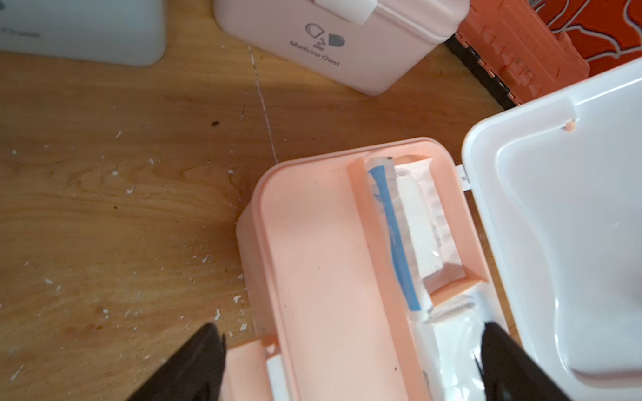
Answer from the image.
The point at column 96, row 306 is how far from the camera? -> Maybe 26 cm.
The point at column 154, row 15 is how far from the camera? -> Maybe 23 cm.
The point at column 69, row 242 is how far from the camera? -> Maybe 26 cm.
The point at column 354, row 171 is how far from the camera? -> Maybe 22 cm.
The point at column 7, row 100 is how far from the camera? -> Maybe 26 cm.
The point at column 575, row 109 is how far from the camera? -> Maybe 20 cm.
